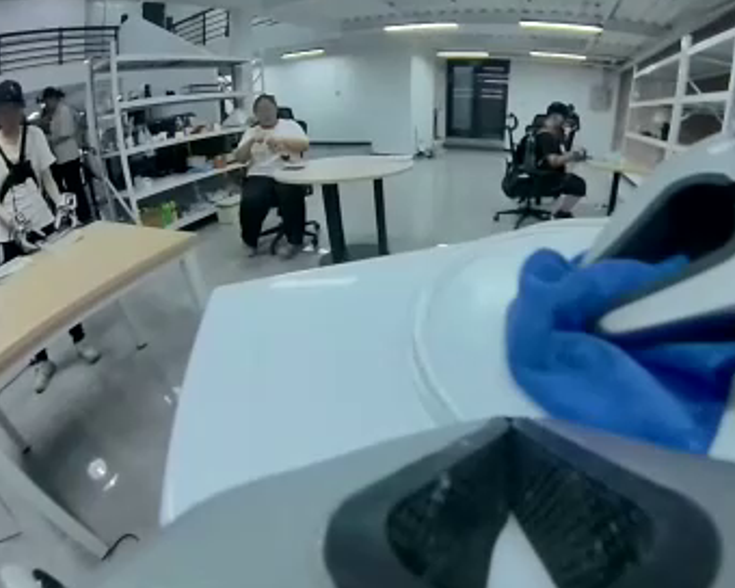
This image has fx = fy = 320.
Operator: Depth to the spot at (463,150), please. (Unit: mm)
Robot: 4998 mm.
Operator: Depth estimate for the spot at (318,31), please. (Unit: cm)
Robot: 497.2 cm.
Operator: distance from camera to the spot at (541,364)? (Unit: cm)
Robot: 12.8 cm.
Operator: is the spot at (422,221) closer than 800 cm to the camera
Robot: Yes.
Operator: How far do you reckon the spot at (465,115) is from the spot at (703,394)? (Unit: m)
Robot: 5.693 m.
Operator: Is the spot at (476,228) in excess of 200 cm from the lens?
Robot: Yes.
